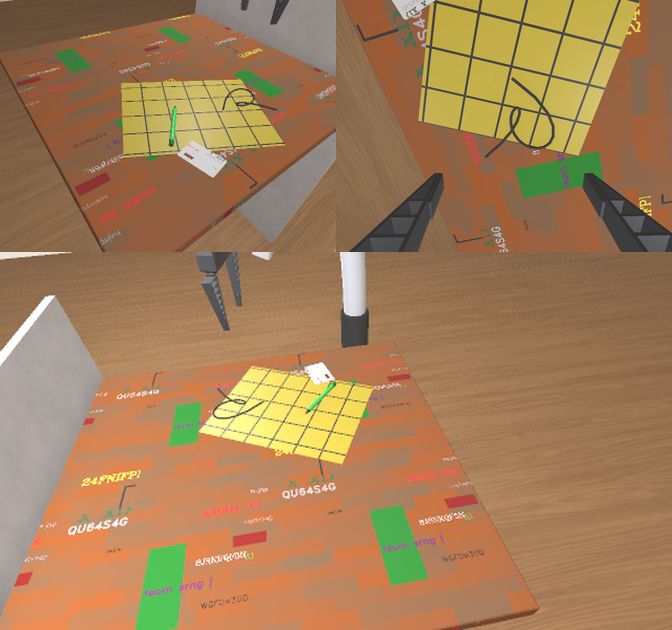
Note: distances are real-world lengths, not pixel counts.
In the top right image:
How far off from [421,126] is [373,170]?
1381 millimetres

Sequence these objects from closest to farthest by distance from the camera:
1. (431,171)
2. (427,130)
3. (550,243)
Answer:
1. (427,130)
2. (431,171)
3. (550,243)

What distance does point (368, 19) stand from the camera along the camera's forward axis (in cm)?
31.7

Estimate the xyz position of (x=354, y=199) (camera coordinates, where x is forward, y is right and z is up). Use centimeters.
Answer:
(160.3, -103.4, -51.1)

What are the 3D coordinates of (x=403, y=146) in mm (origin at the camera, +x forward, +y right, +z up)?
(1444, -627, -129)

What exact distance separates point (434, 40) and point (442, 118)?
4.54 inches

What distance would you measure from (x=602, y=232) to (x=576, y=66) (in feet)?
1.053

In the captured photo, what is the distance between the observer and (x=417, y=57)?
33.4cm

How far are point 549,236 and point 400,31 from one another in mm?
437

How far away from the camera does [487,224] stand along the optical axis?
44.4 cm

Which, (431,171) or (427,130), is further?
(431,171)

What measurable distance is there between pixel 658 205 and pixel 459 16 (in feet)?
1.509

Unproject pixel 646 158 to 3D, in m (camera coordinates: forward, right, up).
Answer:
(0.385, 0.236, -0.055)

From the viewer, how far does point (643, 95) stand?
346 mm

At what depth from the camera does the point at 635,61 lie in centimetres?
32.9

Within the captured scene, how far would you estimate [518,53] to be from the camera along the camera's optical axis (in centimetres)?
32.8

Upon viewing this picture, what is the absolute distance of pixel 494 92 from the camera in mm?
349

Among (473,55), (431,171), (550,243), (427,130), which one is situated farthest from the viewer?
(550,243)

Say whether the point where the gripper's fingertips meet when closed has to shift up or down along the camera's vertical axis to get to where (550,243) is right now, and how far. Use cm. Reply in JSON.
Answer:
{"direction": "down", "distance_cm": 20.0}

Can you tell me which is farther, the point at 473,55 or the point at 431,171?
the point at 431,171

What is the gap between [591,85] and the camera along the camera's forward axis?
0.342 m

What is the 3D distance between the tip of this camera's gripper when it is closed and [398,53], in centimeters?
28.2

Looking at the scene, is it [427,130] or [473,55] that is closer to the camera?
[473,55]

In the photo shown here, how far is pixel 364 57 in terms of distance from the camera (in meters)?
1.251

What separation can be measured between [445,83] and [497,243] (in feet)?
1.074

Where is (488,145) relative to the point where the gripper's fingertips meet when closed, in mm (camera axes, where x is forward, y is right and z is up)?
(239, -33, 2)
